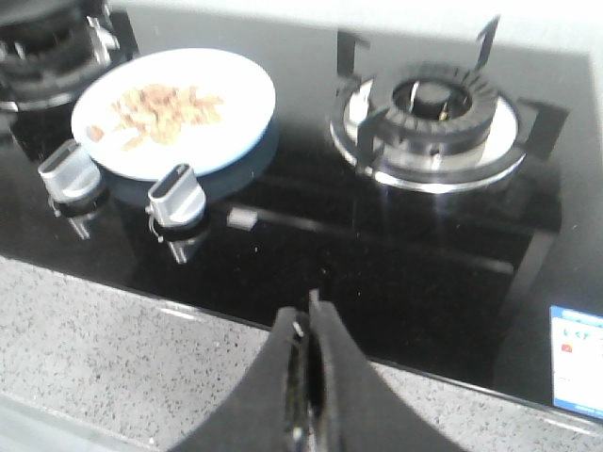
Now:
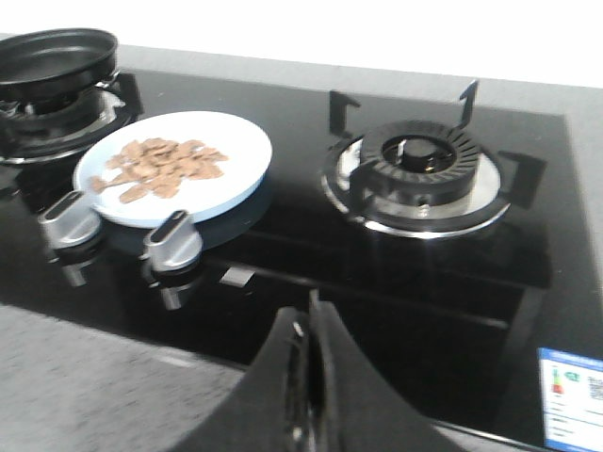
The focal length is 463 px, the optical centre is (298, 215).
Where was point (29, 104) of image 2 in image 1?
[18, 44]
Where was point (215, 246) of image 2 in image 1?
[219, 198]
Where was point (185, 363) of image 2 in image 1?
[194, 319]
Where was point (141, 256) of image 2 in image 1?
[145, 209]
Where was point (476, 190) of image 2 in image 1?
[491, 138]
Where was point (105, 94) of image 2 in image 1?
[96, 30]
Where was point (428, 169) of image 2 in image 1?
[441, 116]
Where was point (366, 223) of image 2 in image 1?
[375, 176]
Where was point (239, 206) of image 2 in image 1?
[244, 158]
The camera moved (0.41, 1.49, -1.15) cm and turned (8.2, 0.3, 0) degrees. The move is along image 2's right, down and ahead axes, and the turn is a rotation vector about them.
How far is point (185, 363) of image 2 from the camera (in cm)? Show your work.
Same point in image 1: (194, 319)
Lens distortion: small
Corrected for the turn = (194, 319) rotated by (-8.2, -0.3, 0) degrees = (187, 392)
Disparity in y = 392 - 363 = 29 px
Pixels from centre = 392 - 215 = 177 px
Depth = (focal length · move down - pixels from centre · move ahead) / disparity = (463 · 1.49 - 177 · (-1.15)) / 29 = (689.87 - (-203.55)) / 29 = 893.42 / 29 = 30.8 cm
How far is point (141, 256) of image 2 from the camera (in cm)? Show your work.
Same point in image 1: (145, 209)
Lens distortion: small
Corrected for the turn = (145, 209) rotated by (-8.2, -0.3, 0) degrees = (141, 276)
Disparity in y = 276 - 256 = 20 px
Pixels from centre = 276 - 215 = 61 px
Depth = (focal length · move down - pixels from centre · move ahead) / disparity = (463 · 1.49 - 61 · (-1.15)) / 20 = (689.87 - (-70.15)) / 20 = 760.02 / 20 = 38.0 cm
